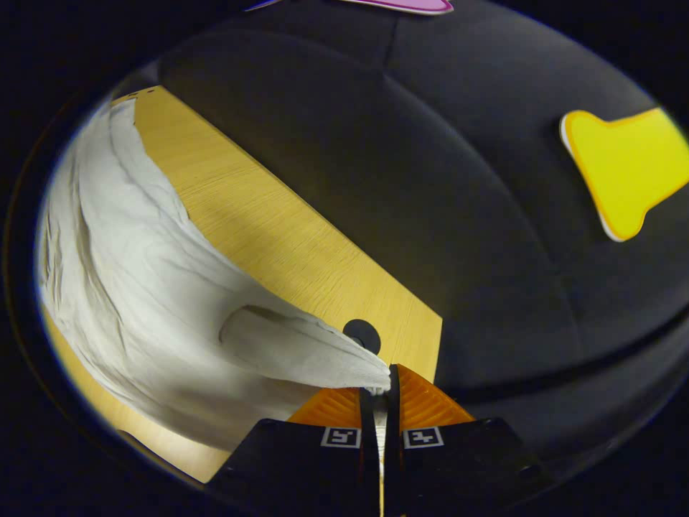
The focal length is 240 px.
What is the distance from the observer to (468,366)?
0.39m

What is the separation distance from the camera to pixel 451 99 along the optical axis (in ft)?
0.45

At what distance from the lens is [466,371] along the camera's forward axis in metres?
0.39

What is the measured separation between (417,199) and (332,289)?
16.7cm

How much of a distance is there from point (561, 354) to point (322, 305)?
0.44 meters

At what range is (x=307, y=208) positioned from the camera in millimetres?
348

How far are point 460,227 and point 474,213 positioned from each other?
3.0 cm

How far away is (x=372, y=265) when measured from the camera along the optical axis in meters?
0.38

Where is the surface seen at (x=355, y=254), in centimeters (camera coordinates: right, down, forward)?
(1.7, -0.7, 36.4)

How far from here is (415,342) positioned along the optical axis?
1.090 feet

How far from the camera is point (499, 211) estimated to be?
7.80 inches

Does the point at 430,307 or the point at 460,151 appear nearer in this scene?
the point at 460,151

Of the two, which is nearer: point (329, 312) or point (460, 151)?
point (460, 151)

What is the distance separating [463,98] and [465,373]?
541 millimetres

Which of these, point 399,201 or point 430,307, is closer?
point 399,201

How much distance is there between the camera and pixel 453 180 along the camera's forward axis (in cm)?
20.4

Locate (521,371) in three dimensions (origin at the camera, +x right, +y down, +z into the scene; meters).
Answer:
(0.361, 0.273, 0.320)
